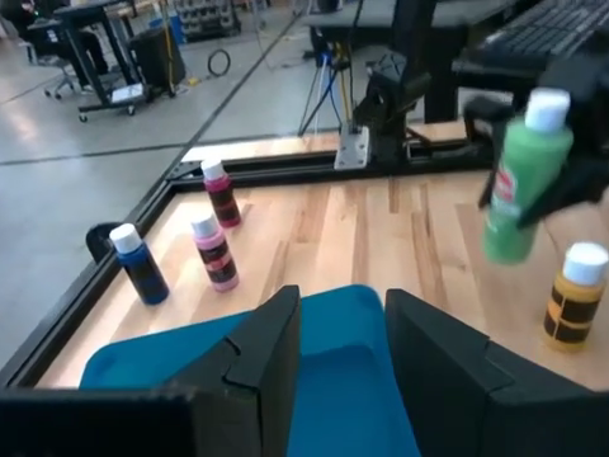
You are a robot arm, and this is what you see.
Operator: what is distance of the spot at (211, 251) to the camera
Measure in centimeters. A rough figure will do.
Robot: 45 centimeters
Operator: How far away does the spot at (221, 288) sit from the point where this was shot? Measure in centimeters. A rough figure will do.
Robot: 49 centimeters
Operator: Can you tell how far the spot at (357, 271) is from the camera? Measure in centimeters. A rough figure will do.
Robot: 48 centimeters
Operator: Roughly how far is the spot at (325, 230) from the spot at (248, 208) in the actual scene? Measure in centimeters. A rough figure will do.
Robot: 14 centimeters
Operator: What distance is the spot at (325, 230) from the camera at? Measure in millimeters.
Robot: 551 millimeters
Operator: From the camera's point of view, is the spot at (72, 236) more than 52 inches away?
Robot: yes
